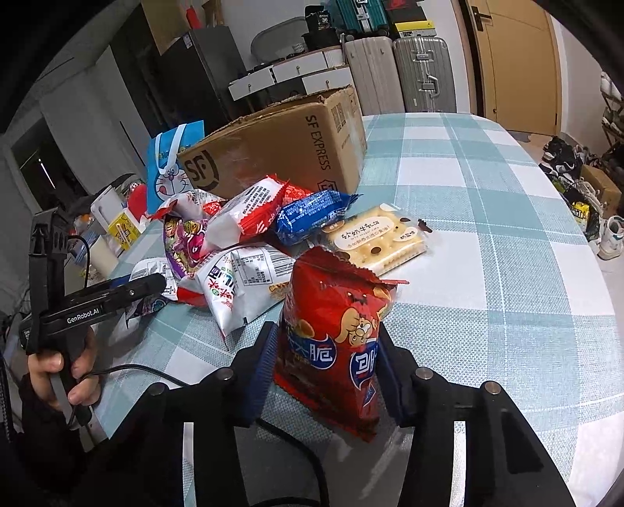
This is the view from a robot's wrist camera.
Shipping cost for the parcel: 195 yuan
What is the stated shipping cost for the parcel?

The stated shipping cost is 195 yuan.

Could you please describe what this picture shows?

The picture shows a black gripper in front of a red snack packet on a checked tablecloth, with other wrapped snacks and a cardboard box behind it, and a hand holding a black device at the left.

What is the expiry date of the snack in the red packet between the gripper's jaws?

The expiry date cannot be determined from this photo.

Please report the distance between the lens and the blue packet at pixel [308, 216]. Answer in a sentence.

It's about 0.189m away.

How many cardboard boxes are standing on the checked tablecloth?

There is one cardboard box on the tablecloth.

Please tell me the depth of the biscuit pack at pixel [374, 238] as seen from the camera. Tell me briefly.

Maybe 0.186m.

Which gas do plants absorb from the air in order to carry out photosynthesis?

Plants absorb carbon dioxide for photosynthesis.

